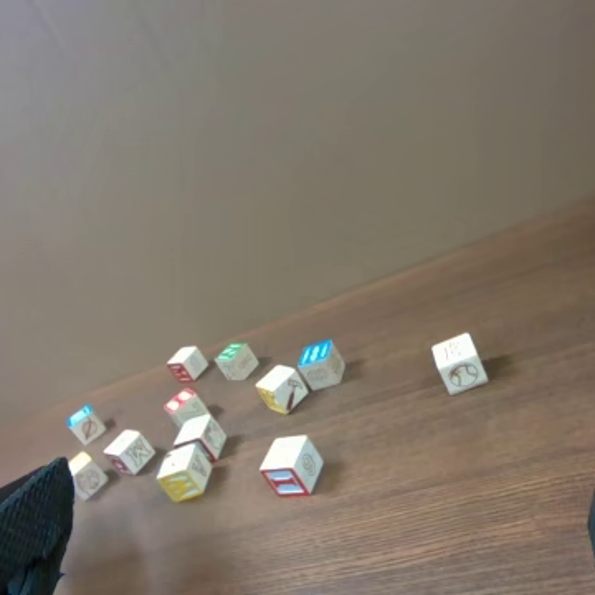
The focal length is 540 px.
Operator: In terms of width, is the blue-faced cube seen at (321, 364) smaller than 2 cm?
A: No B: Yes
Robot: A
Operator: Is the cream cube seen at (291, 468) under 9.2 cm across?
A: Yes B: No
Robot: A
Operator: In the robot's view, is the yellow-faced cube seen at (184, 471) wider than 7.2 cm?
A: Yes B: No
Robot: B
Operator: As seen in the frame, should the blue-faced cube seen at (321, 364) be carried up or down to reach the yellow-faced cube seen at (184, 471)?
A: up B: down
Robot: B
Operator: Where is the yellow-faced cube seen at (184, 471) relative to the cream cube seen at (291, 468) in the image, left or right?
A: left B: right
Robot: A
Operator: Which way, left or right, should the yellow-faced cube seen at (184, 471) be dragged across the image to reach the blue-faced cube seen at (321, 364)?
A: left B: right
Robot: B
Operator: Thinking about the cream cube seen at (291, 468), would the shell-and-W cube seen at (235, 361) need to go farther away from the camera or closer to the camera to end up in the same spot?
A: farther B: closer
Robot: B
